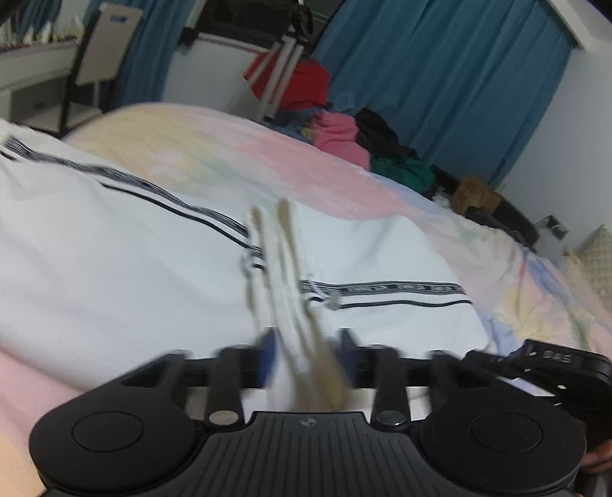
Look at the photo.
When you look at this photo, can you tell me which of the two, pixel column 215, row 57 or the pastel bedsheet at column 237, row 153, is positioned farther away from the camera that took it? Use a full sentence. -> For pixel column 215, row 57 versus the pastel bedsheet at column 237, row 153, the deeper object is pixel column 215, row 57.
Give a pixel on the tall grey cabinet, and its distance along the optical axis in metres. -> This image doesn't seem to have a tall grey cabinet in it.
